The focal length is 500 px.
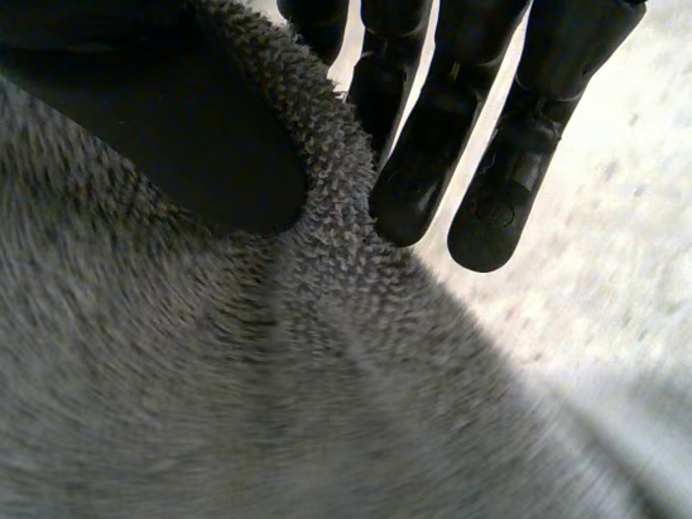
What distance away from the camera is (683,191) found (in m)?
0.621

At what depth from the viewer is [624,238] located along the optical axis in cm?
60.5

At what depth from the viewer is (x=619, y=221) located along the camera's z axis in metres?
0.614

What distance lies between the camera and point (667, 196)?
2.037 ft

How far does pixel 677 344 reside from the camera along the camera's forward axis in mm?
535

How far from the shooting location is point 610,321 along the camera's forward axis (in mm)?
563

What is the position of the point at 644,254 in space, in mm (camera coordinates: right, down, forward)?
(348, -6, 591)

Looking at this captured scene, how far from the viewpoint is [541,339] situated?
1.871 feet

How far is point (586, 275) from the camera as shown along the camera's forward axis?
59.4cm

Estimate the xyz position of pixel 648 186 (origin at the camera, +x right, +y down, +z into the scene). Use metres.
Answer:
(0.374, -0.091, 0.626)

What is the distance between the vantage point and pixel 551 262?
60.9cm

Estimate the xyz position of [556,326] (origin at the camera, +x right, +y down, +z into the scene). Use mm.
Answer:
(238, 76, 573)
